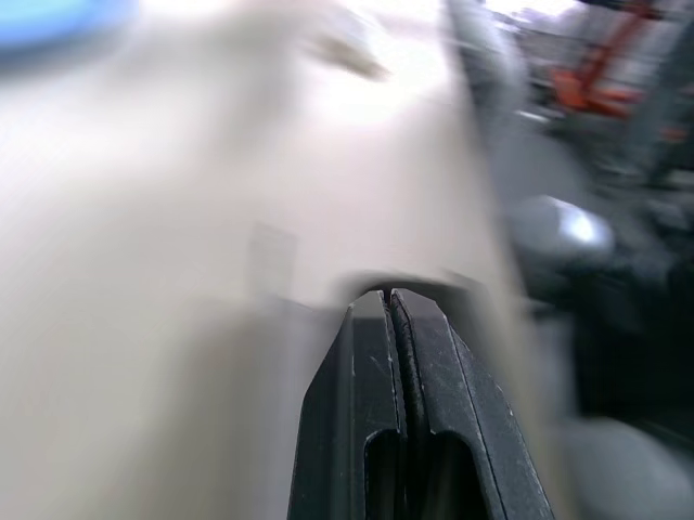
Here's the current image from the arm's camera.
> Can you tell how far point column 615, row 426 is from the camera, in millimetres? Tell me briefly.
The depth of point column 615, row 426 is 306 millimetres.
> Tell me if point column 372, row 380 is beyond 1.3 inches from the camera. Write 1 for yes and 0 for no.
1
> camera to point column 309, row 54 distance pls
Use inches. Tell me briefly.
From where the picture was taken, point column 309, row 54 is about 12.5 inches away.
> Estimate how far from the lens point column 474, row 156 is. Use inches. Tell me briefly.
The estimated depth of point column 474, row 156 from the camera is 11.0 inches.
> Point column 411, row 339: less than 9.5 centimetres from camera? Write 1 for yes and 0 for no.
1
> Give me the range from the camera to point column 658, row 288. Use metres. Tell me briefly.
Relative to the camera, point column 658, row 288 sits at a depth of 0.306 metres.
